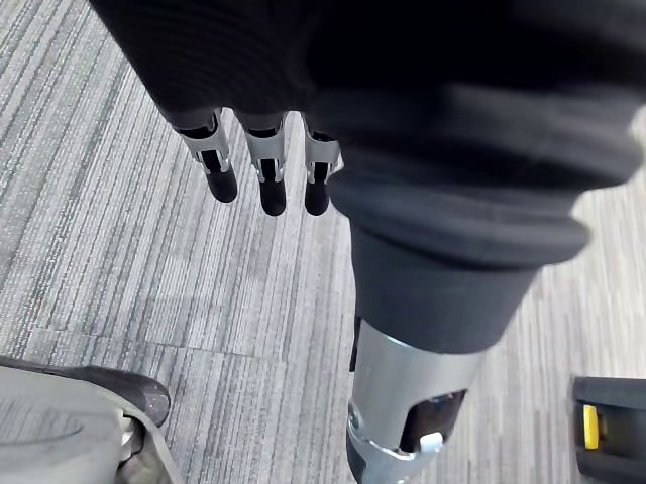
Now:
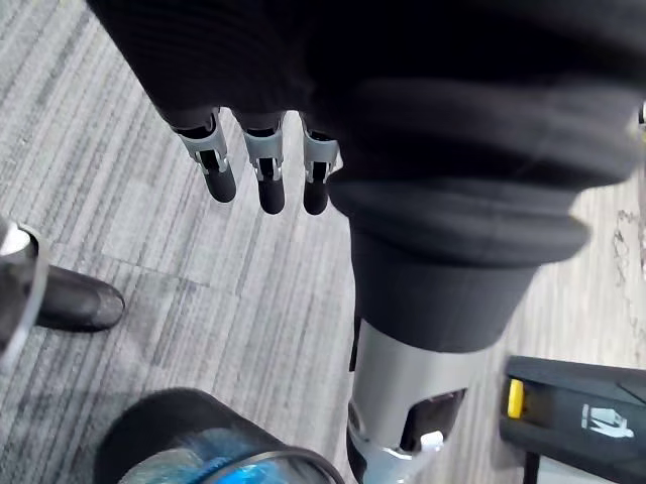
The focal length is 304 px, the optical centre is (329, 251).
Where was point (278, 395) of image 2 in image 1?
[339, 468]
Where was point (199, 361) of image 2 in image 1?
[252, 442]
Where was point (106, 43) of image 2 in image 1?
[132, 128]
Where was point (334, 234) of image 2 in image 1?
hidden
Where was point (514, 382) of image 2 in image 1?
[586, 408]
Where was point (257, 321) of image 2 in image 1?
[308, 386]
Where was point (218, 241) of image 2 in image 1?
[259, 306]
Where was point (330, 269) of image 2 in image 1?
hidden
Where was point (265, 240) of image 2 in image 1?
[305, 296]
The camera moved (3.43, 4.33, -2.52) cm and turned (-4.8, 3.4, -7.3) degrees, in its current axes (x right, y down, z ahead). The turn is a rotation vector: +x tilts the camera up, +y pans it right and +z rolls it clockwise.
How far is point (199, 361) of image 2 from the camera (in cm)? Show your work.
In image 1: (252, 442)
Lens distortion: small
Corrected for the turn = (252, 442) rotated by (4.8, -3.4, 7.3) degrees = (215, 399)
Shift in y = 399 − 361 = 38 px
Pixels from centre = 399 − 251 = 148 px
Depth = (focal length × move down − pixels from centre × move ahead) ÷ shift = (304 × 4.33 − 148 × (-2.52)) ÷ 38 = (1316.32 − (-372.96)) ÷ 38 = 1689.28 ÷ 38 = 44.5 cm
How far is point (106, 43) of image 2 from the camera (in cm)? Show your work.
In image 1: (132, 128)
Lens distortion: small
Corrected for the turn = (132, 128) rotated by (4.8, -3.4, 7.3) degrees = (117, 64)
Shift in y = 64 − 43 = 21 px
Pixels from centre = 64 − 251 = -187 px
Depth = (focal length × move down − pixels from centre × move ahead) ÷ shift = (304 × 4.33 − (-187) × (-2.52)) ÷ 21 = (1316.32 − 471.24) ÷ 21 = 845.08 ÷ 21 = 40.2 cm
